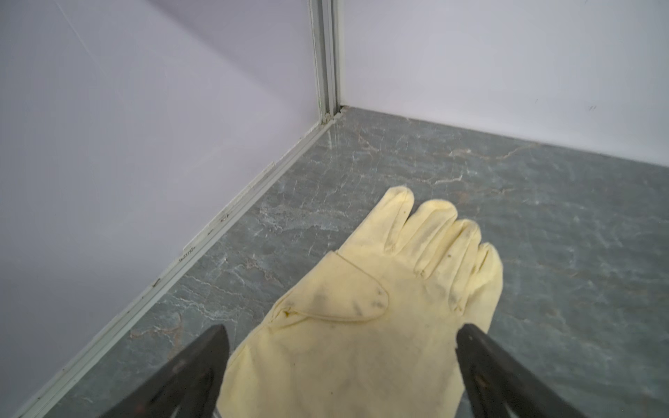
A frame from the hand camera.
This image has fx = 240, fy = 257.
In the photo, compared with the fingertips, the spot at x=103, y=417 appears lower.
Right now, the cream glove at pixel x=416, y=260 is 13.9 cm from the gripper tips.
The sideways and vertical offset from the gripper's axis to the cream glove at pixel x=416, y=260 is 7.2 cm right and 5.0 cm down.
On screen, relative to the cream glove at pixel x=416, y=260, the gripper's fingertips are lower.
